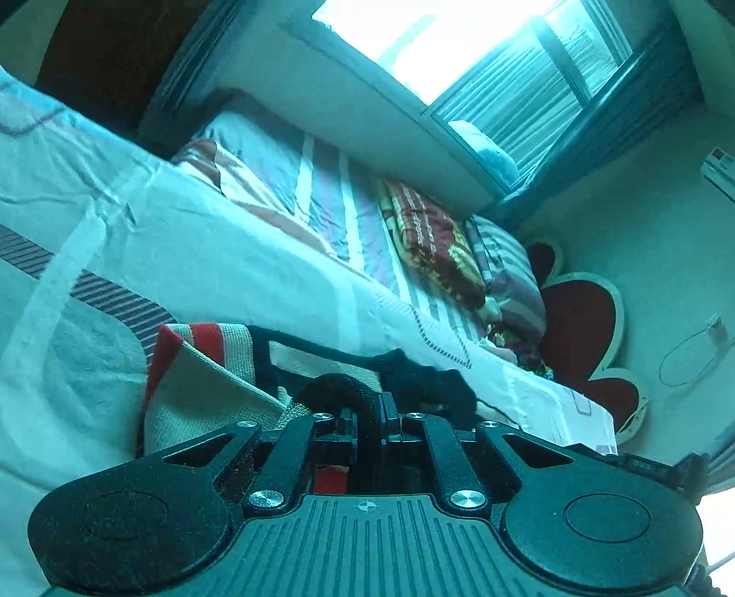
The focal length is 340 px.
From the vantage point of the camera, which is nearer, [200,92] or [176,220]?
[176,220]

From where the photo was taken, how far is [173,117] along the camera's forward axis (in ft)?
3.792

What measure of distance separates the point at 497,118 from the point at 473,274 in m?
2.103

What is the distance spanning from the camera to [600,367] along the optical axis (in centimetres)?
153.5

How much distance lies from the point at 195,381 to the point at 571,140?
2247 millimetres

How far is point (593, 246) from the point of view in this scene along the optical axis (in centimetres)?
182.2

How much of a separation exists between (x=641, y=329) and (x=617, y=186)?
3.497ft

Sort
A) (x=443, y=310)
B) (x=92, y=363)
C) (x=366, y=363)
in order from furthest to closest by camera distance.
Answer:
(x=443, y=310) > (x=366, y=363) > (x=92, y=363)

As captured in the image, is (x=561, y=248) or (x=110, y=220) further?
(x=561, y=248)

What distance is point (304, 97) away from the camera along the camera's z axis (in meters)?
1.370

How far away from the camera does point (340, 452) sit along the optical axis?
100 millimetres

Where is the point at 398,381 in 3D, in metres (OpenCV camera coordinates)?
(0.027, 0.055, 0.298)

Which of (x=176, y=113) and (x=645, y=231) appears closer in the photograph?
(x=176, y=113)

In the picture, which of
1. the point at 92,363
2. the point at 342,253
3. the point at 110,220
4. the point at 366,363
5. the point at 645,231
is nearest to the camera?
the point at 92,363

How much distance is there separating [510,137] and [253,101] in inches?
90.78

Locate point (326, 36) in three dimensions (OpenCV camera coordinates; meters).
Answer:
(-0.186, -1.293, 1.167)

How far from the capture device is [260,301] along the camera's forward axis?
252mm

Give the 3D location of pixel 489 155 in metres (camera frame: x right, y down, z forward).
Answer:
(0.853, -1.145, 2.104)

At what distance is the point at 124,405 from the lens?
5.61 inches

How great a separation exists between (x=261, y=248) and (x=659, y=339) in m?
1.941

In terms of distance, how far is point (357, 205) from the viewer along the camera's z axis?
4.365 ft

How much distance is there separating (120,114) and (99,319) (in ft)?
5.705

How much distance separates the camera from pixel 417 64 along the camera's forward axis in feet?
4.698
